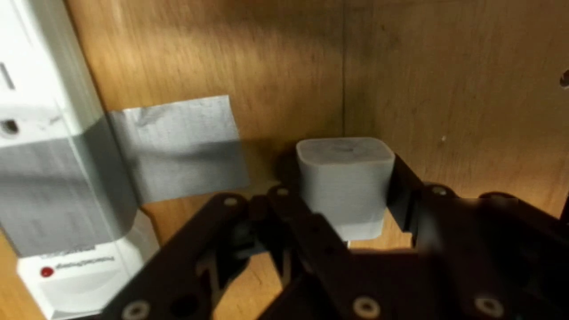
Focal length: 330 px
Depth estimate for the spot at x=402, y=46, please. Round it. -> about 16 centimeters
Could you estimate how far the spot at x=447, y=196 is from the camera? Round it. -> about 12 centimeters
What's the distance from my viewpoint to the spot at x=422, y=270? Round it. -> about 9 centimeters
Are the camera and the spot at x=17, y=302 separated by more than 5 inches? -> yes
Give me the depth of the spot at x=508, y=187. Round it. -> about 20 centimeters
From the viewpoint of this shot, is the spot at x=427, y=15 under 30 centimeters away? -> yes
